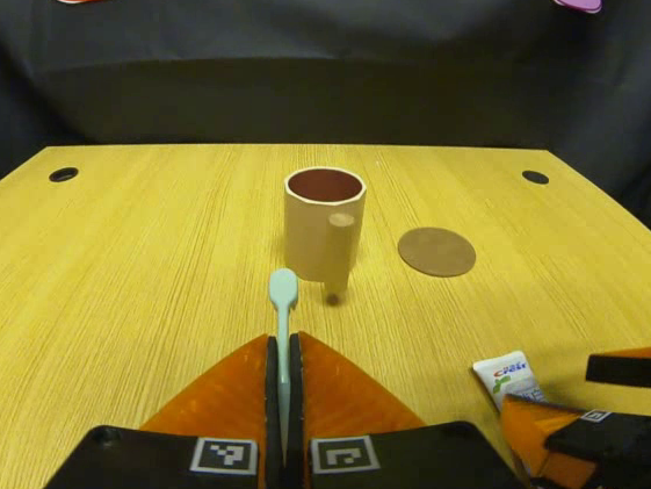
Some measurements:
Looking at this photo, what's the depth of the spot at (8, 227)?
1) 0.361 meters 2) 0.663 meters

1)

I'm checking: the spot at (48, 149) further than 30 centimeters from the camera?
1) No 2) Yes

2)

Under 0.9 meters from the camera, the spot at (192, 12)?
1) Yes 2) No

1)

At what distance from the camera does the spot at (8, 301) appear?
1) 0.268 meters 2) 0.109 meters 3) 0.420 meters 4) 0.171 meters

1)

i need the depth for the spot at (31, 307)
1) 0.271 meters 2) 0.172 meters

1)

